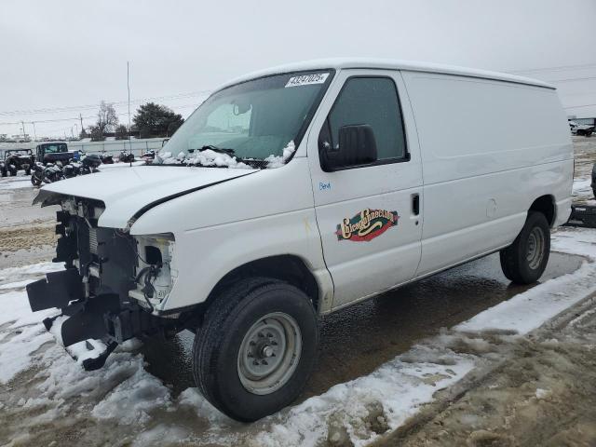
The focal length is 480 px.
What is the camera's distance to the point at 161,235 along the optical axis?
2639mm

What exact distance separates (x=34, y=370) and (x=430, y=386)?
313 cm

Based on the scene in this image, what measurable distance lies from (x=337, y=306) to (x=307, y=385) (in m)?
0.61

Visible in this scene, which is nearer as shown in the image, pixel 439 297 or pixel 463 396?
pixel 463 396

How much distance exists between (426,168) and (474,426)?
6.40 ft

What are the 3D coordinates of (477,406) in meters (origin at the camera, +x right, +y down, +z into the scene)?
(1.16, 1.18, 3.09)

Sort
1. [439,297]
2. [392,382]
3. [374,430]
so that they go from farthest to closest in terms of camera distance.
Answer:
[439,297], [392,382], [374,430]

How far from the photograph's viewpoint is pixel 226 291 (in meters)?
2.92

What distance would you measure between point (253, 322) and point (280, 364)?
49 centimetres

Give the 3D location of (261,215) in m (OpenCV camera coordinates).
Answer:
(-0.22, -0.05, 2.91)

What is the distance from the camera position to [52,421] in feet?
10.4

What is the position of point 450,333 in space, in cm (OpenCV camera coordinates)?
(136, 99, 427)

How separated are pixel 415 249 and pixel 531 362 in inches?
47.5

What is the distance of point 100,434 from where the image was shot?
300 centimetres

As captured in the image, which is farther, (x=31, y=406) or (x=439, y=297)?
(x=439, y=297)

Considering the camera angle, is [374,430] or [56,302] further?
[56,302]

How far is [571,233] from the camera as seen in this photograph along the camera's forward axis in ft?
26.7

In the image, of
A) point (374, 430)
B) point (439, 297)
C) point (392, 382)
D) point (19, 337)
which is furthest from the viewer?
point (439, 297)

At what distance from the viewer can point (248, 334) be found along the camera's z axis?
9.59 feet

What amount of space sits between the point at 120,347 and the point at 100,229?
5.53ft

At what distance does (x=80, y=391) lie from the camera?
353 cm

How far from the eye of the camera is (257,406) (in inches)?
117

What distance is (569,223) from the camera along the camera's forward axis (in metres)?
7.43
